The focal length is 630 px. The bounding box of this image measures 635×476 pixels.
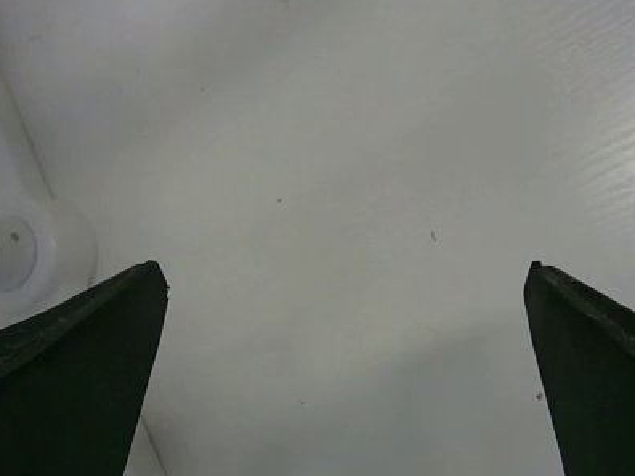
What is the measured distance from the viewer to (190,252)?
1.000 ft

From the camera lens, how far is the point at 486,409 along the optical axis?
0.249 m

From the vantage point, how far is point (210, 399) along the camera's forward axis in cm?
29.7

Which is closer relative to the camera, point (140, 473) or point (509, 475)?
point (509, 475)

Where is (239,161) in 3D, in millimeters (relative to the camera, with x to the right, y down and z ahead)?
(-36, -36, 296)

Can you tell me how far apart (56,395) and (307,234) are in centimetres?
18.3

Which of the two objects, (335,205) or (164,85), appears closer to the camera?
(335,205)

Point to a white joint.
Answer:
(32, 246)

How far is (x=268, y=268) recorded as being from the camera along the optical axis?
0.288 meters

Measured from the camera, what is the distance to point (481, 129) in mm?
253

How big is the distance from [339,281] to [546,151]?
10.2cm

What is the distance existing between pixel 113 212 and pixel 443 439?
19.2 cm

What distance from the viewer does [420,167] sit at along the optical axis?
0.262m

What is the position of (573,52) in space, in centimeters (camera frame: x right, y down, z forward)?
(10.2, -7.4, 23.9)

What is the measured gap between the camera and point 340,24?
0.915 feet

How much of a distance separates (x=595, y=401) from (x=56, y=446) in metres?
0.087

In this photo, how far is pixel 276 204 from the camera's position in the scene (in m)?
0.288

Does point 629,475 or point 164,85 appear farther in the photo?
point 164,85
